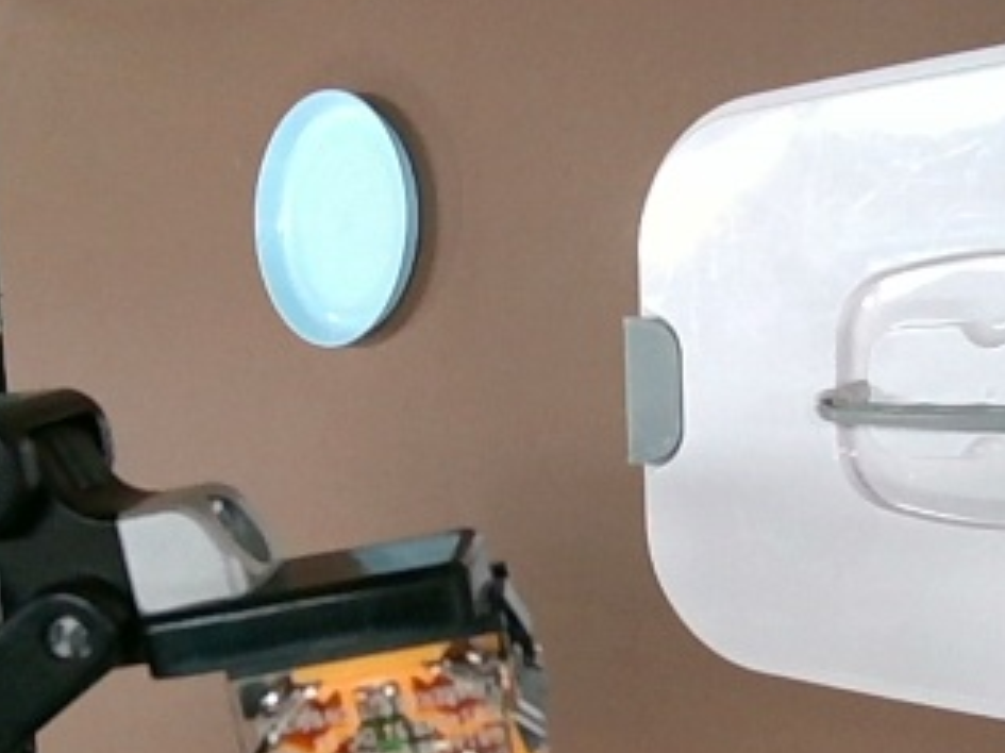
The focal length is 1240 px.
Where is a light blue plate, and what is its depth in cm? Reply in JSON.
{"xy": [339, 202], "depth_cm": 91.2}
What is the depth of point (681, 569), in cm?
53.6
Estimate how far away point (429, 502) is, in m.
0.89
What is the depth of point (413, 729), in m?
0.13
